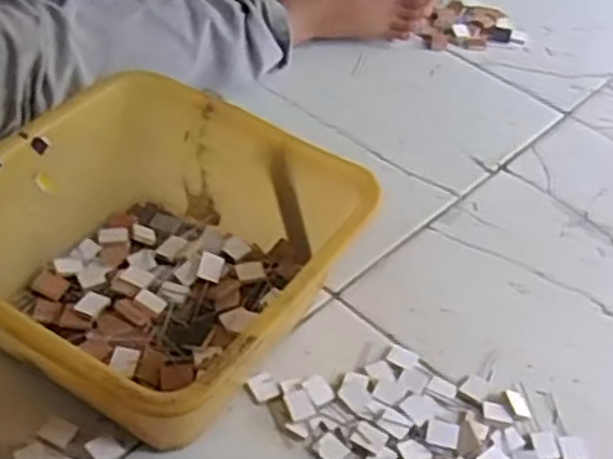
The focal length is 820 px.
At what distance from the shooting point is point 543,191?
0.831 metres

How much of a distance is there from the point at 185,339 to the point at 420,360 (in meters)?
0.189

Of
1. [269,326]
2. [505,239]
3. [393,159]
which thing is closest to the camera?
[269,326]

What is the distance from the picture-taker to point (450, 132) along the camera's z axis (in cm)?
89.4

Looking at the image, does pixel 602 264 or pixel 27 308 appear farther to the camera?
pixel 602 264

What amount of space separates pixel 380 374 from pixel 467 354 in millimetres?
79

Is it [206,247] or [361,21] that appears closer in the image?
[206,247]

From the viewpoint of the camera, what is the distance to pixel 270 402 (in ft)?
2.061

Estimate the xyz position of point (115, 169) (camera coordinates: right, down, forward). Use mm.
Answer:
(-170, -54, 746)

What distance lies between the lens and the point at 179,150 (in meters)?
0.732

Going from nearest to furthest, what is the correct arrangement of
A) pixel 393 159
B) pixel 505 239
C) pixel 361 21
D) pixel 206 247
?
pixel 206 247
pixel 505 239
pixel 393 159
pixel 361 21

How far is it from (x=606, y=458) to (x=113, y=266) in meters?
0.426

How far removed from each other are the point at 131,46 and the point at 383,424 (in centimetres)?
44.5

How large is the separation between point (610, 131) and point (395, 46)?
0.898ft

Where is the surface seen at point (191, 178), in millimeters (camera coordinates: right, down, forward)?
(-102, -46, 739)

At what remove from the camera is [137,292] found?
0.657m

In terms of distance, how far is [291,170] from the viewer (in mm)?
677

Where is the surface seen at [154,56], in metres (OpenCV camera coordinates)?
(-0.151, -0.173, 0.830)

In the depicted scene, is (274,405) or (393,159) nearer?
(274,405)

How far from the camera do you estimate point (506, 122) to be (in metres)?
0.927

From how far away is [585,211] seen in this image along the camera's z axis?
0.813 metres

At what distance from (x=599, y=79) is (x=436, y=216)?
34.0 cm

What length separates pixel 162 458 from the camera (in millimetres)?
589
